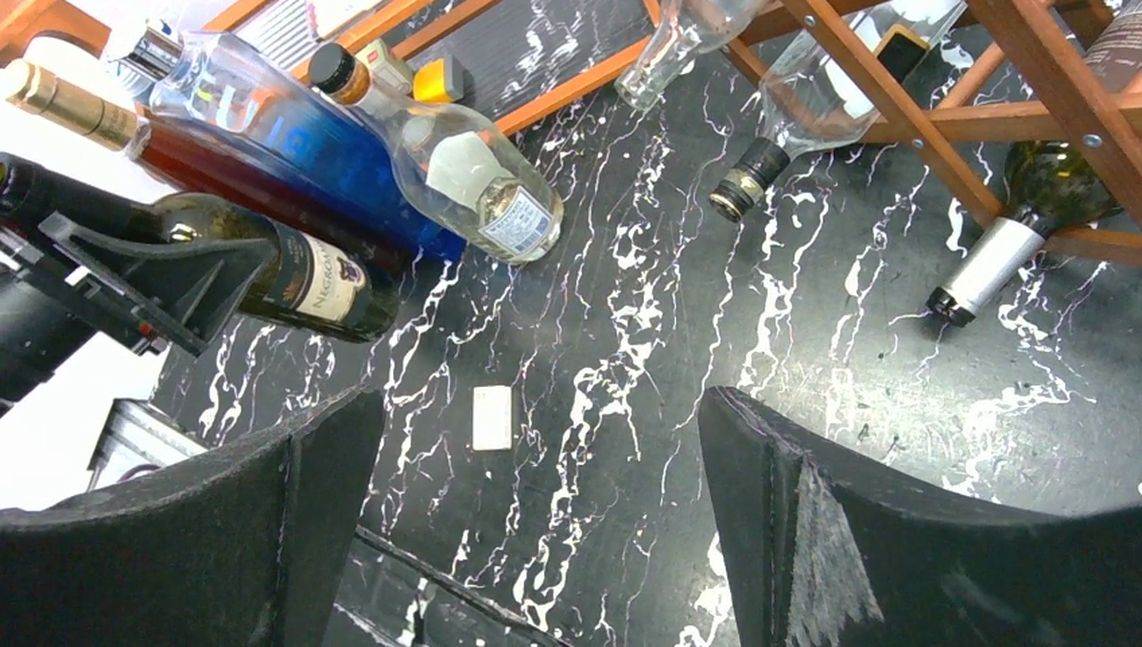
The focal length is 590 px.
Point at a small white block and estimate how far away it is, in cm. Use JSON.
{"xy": [493, 417], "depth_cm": 51.9}
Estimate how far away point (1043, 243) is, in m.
0.349
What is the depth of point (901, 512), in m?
0.064
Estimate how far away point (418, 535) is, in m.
0.538
